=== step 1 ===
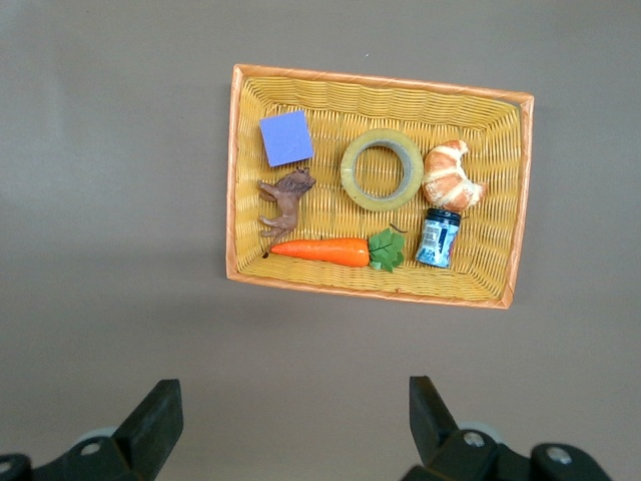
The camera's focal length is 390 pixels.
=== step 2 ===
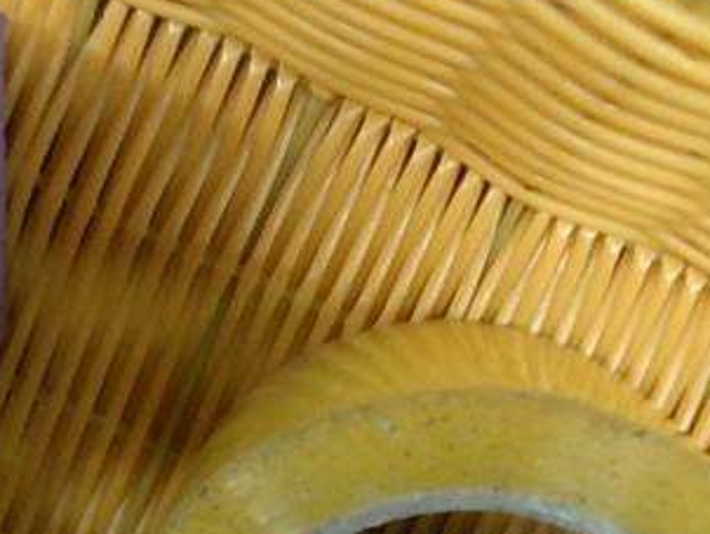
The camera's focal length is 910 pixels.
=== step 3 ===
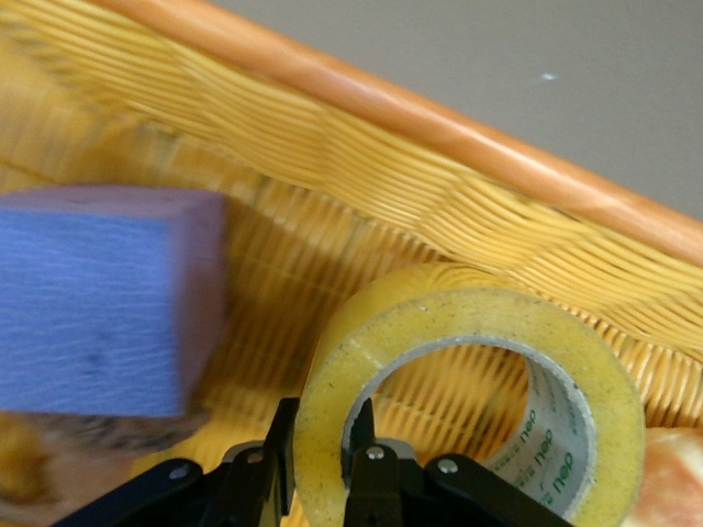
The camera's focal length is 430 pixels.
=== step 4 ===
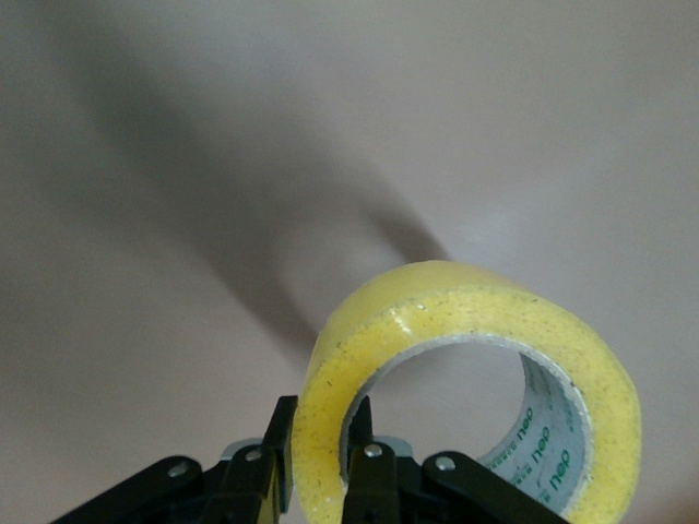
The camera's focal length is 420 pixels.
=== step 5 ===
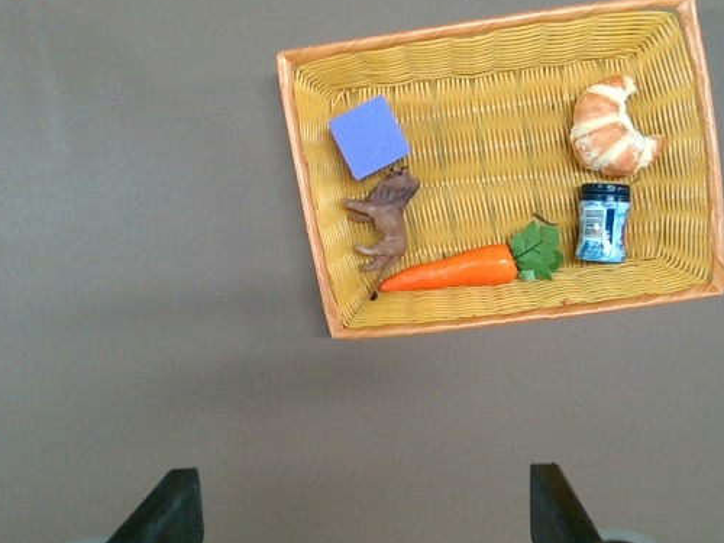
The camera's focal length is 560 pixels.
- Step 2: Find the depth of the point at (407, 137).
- 16.5 cm
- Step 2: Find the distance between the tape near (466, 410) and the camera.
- 12.0 cm
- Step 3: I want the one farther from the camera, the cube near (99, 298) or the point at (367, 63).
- the point at (367, 63)
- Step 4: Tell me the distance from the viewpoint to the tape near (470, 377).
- 26.3 cm
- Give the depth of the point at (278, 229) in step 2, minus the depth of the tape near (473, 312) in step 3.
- 5.1 cm
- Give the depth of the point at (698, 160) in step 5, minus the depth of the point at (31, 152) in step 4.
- 27.9 cm
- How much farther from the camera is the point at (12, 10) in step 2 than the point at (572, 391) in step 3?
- 4.1 cm
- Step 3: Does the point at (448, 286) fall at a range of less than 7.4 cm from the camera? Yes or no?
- no
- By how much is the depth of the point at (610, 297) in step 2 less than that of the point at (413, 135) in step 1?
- 38.7 cm
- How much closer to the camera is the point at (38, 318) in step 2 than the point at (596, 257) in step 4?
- 7.9 cm
